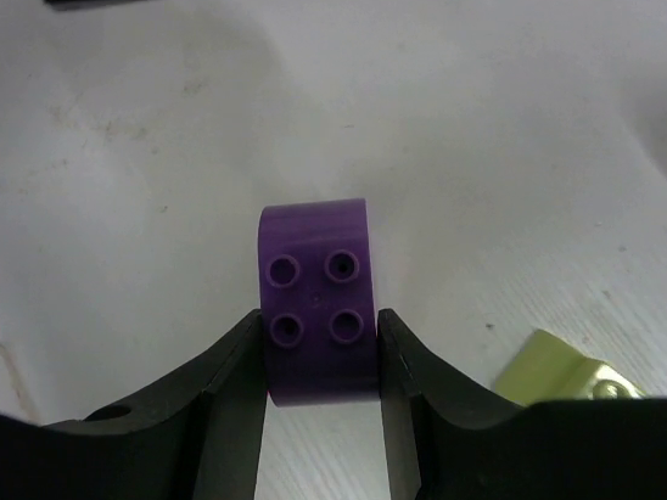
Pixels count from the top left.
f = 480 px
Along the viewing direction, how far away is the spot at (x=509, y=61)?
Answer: around 8.5 inches
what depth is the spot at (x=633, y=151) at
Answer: around 7.8 inches
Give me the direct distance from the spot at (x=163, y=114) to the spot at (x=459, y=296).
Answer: around 6.9 inches
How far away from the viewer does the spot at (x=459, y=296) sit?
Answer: around 8.1 inches
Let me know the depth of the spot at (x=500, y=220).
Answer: around 8.1 inches
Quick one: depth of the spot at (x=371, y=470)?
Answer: around 8.0 inches
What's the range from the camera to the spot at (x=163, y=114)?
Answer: around 9.9 inches
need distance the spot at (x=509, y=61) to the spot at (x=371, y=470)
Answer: around 7.5 inches
